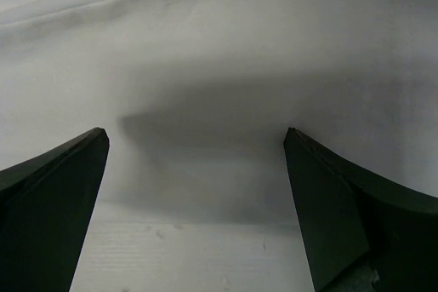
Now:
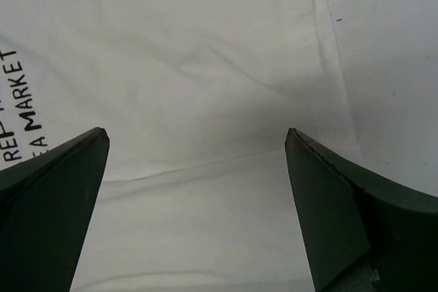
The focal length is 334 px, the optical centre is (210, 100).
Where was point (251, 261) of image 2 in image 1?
[211, 243]
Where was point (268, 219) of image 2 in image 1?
[240, 184]
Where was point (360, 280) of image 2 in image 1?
on the gripper
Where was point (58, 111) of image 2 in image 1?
out of view
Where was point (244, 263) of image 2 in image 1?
[200, 244]
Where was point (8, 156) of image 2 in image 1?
out of view
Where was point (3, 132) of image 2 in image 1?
out of view
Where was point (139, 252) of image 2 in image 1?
hidden
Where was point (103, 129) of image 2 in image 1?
on the gripper
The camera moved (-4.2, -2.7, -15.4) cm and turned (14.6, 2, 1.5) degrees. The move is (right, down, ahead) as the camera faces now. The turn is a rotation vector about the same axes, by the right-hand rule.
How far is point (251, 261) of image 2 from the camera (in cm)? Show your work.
Same point in image 1: (211, 243)
Lens distortion: small
With the camera's turn undone = (211, 243) rotated by (-14.6, -2, -1.5) degrees = (204, 359)
Parallax in y = 359 - 261 = 98 px
Pixels from centre = 359 - 100 = 259 px
Depth = (focal length · move down - pixels from centre · move ahead) / parallax = (334 · (-2.7) - 259 · (-15.4)) / 98 = (-901.8 - (-3988.6)) / 98 = 3086.8 / 98 = 31.5 cm
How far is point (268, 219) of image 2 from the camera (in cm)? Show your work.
Same point in image 1: (240, 184)
Lens distortion: small
With the camera's turn undone = (240, 184) rotated by (-14.6, -2, -1.5) degrees = (234, 282)
Parallax in y = 282 - 219 = 63 px
Pixels from centre = 282 - 100 = 182 px
Depth = (focal length · move down - pixels from centre · move ahead) / parallax = (334 · (-2.7) - 182 · (-15.4)) / 63 = (-901.8 - (-2802.8)) / 63 = 1901 / 63 = 30.2 cm
